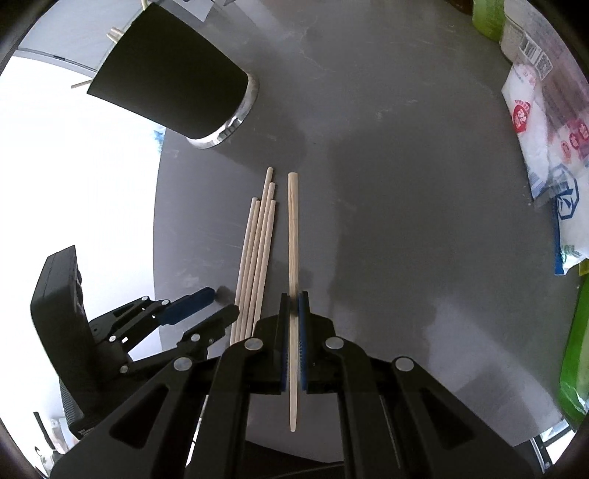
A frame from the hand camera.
Query: Which is at less depth: point (394,341) or point (263,265)?
Result: point (394,341)
Query: Is the black utensil holder @ (173,92) more remote from the camera than point (433,306)? Return a boolean.
Result: true
Query: If I'm looking through this camera, how far away is point (314,165)?
Result: 175mm
Query: Give me the depth of point (355,332).
Result: 153mm
Query: Checking: how far is point (263,110) from my camera right now?
Result: 205mm
Query: Please tell me the depth of point (250,100) as seen from the camera.
Result: 209mm
Query: How much distance lies between point (314,165) and the black utensil holder @ (173,92), point to point?
Result: 148mm
